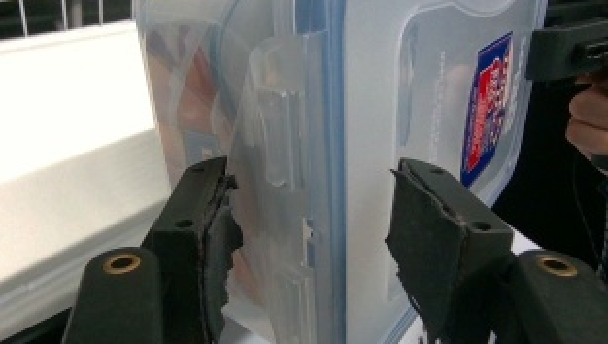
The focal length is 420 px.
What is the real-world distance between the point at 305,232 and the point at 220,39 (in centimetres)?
5.2

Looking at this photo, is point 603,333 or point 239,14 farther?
point 239,14

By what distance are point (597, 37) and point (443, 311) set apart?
19.7 centimetres

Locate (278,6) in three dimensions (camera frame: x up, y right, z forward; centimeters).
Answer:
(3.3, -0.5, 8.6)

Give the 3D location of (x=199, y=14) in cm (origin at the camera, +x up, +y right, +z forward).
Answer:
(4.1, -2.8, 10.9)

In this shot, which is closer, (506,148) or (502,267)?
(502,267)

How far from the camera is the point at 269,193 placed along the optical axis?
0.107 meters

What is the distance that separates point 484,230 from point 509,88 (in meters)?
0.170

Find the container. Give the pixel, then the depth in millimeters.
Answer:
(406,72), 124 millimeters

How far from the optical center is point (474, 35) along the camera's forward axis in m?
0.176

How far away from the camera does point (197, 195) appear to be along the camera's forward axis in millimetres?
88

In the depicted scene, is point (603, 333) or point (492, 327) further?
point (492, 327)

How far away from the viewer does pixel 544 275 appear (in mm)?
68

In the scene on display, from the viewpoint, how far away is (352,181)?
0.332 ft

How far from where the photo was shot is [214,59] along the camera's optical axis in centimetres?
10.9

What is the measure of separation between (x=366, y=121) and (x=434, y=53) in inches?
2.14

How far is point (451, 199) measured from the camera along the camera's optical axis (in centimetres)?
8.7

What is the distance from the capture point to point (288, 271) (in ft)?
0.377
